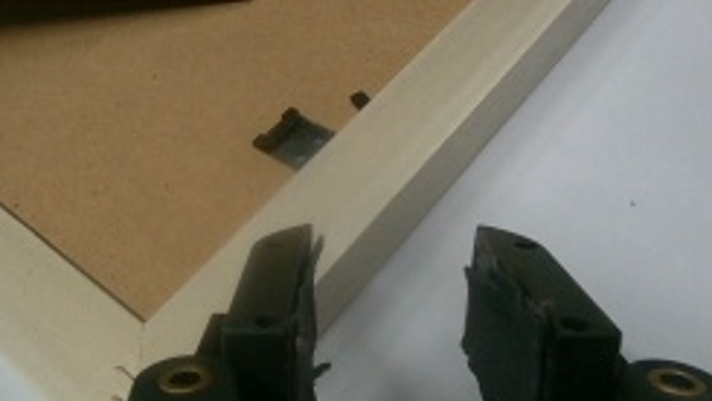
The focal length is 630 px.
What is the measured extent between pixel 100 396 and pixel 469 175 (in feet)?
0.338

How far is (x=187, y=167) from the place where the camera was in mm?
151

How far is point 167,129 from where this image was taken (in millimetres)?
163

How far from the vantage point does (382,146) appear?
0.439ft

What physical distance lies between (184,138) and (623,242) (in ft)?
0.357

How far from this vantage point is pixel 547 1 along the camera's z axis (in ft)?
0.555

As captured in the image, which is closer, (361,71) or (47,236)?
(47,236)

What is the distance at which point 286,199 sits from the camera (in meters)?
0.125

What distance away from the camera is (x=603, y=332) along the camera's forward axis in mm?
69

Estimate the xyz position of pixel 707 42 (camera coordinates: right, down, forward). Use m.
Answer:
(0.099, -0.044, 0.185)

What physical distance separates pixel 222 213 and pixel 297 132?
0.031 meters

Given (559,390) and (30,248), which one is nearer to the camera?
(559,390)

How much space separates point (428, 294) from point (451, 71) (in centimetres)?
5.3

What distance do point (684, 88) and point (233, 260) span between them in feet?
0.433

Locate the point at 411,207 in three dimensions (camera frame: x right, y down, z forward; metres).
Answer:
(0.012, 0.002, 0.137)

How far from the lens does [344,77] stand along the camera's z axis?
0.168 m

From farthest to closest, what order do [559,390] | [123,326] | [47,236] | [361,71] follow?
[361,71], [47,236], [123,326], [559,390]

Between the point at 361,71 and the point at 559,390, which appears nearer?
the point at 559,390

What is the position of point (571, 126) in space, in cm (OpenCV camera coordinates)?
(5.6, -1.9, 17.0)

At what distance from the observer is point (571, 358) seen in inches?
2.72

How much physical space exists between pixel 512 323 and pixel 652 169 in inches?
3.85

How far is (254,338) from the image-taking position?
0.072 meters

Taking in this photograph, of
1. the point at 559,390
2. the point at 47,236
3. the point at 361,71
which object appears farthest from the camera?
the point at 361,71
